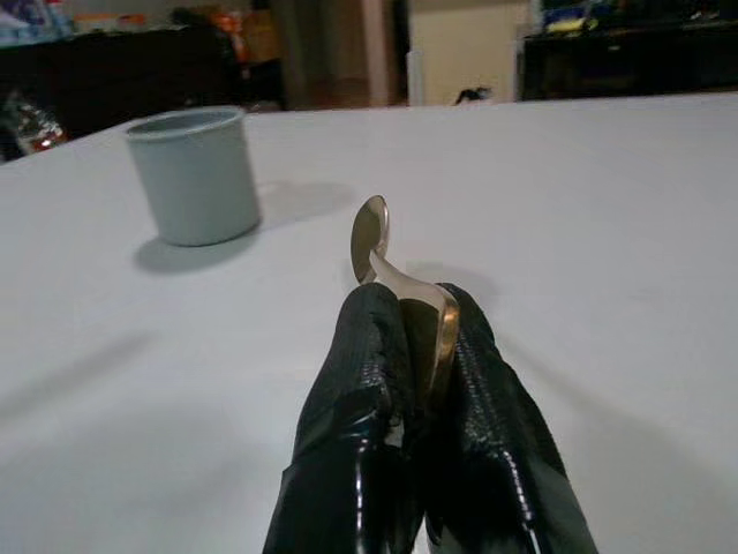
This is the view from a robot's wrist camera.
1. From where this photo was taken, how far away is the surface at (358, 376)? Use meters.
0.064 m
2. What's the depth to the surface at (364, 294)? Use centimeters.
8.5 cm
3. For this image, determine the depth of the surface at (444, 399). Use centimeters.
6.9 cm
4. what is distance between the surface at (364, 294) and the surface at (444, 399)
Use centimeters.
2.5 cm
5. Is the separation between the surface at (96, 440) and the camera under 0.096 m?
no
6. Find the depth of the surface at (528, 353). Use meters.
0.195 m
